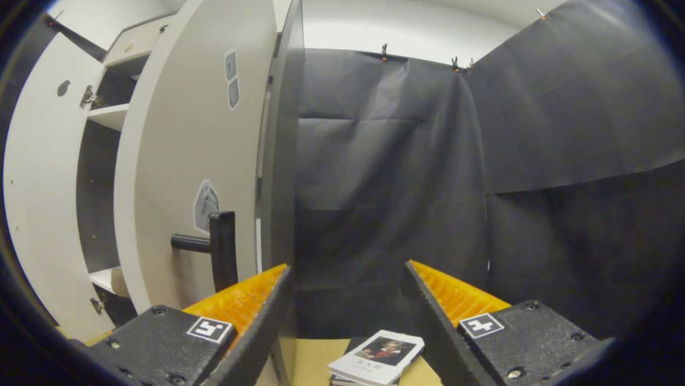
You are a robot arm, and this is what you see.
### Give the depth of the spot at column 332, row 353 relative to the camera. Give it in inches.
25.7 in.

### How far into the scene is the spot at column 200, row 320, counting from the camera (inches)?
2.8 in.

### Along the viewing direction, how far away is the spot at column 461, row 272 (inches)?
33.5 in.

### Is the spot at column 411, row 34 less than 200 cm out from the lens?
Yes.

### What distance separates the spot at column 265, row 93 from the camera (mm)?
324 mm.

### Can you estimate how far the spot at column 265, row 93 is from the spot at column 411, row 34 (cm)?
111.7 cm.

